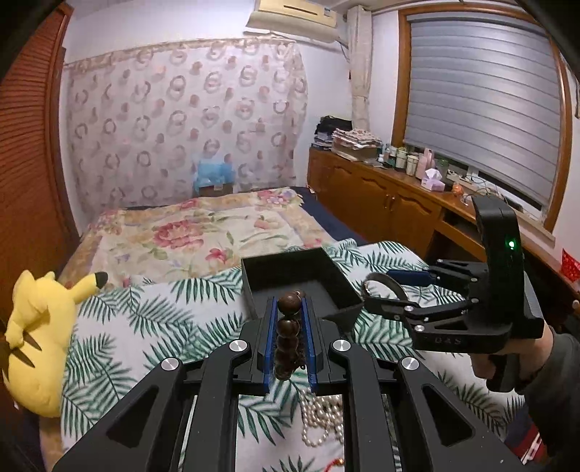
Operator: depth of the spot at column 287, row 199
A: 66.9 centimeters
B: 97.6 centimeters
C: 45.8 centimeters
D: 142.4 centimeters
Robot: D
Operator: Please determine whether the spot at column 411, row 387 is closer to the camera than the spot at column 299, row 436.
A: No
B: Yes
Robot: B
Operator: The spot at column 228, row 170 is how far from the camera?
A: 287.8 centimeters
B: 435.5 centimeters
C: 190.2 centimeters
D: 125.7 centimeters
Robot: C
Operator: Camera-to-spot at column 178, row 175 range?
A: 175.2 centimeters
B: 82.9 centimeters
Robot: A
Operator: What's the 3D distance the spot at column 411, row 387 to the spot at column 299, row 436?
A: 19.0 centimeters
B: 33.1 centimeters
Robot: A
Operator: I want to know how far the spot at column 178, row 175 is from the spot at column 455, row 188.
A: 324.3 centimeters
B: 219.5 centimeters
Robot: B
